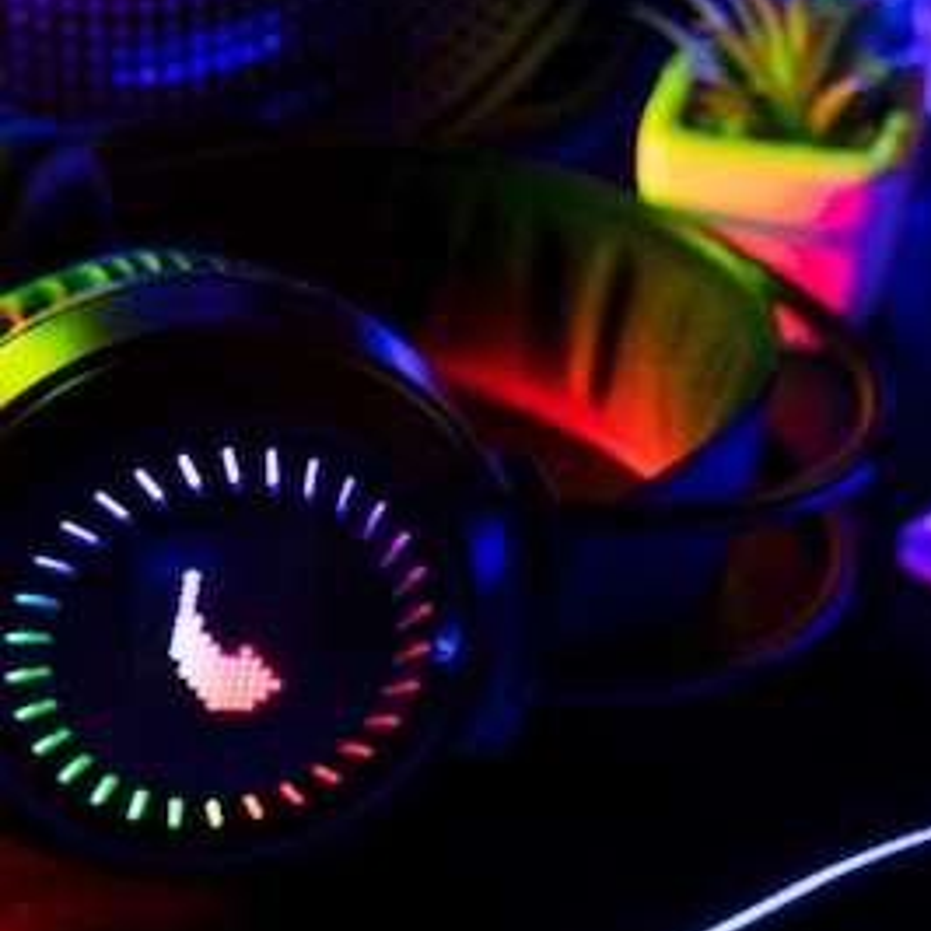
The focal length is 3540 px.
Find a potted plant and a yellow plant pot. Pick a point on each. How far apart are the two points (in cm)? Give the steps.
Potted plant: pixel (785, 103), depth: about 83.1 cm
Yellow plant pot: pixel (789, 190), depth: about 82.3 cm
Gap in the image plane: about 2.2 cm
Depth gap = 83.1 - 82.3 = 0.8 cm
Distance = sqrt(gap in the image plane^2 + depth gap^2) = sqrt(2.2^2 + 0.8^2) = 2.3 cm
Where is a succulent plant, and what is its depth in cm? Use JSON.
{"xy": [775, 29], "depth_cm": 83.0}
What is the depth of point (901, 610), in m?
0.789
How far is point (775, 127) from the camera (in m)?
0.834
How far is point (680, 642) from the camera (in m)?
0.762
